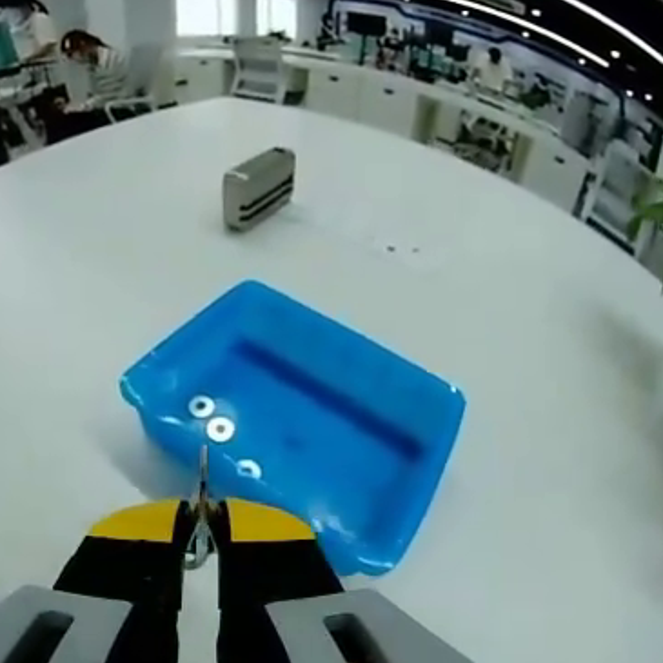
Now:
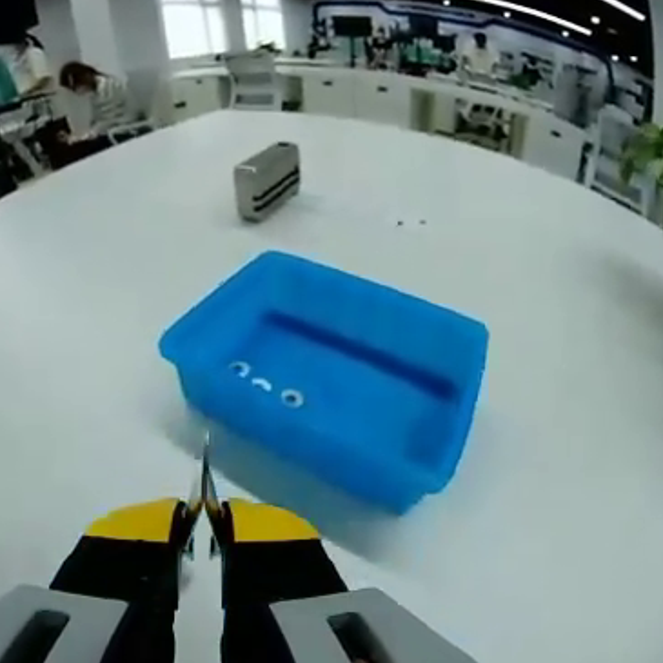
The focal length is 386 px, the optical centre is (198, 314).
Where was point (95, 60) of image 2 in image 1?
[100, 30]
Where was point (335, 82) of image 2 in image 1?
[341, 78]
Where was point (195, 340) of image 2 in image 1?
[159, 377]
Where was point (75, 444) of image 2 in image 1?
[33, 466]
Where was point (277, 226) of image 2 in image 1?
[262, 236]
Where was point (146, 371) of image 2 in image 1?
[108, 399]
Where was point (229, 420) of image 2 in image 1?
[188, 462]
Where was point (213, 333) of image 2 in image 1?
[180, 368]
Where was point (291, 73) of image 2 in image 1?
[298, 64]
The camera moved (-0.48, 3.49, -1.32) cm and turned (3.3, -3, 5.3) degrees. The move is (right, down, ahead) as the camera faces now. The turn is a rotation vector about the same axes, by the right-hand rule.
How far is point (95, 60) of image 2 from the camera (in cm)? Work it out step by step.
Same point in image 1: (100, 30)
Lens distortion: too large to triangulate
Estimated depth ≈ 327.9 cm
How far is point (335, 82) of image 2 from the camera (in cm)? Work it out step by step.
Same point in image 1: (341, 78)
Lens distortion: too large to triangulate
Estimated depth ≈ 209.5 cm
